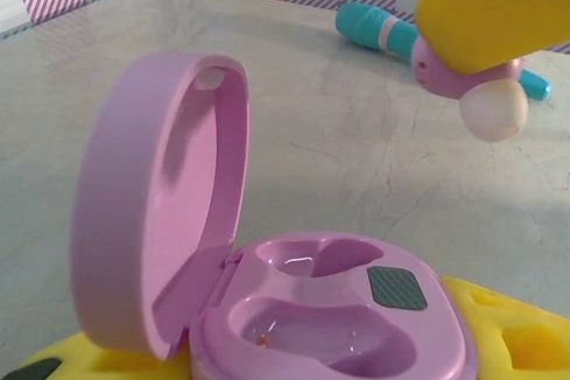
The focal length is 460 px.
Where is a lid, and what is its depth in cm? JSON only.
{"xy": [176, 187], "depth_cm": 7.9}
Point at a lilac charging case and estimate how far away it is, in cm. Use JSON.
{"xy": [308, 322], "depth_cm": 6.6}
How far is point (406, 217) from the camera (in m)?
0.309
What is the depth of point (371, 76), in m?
0.470
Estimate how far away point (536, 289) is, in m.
0.265
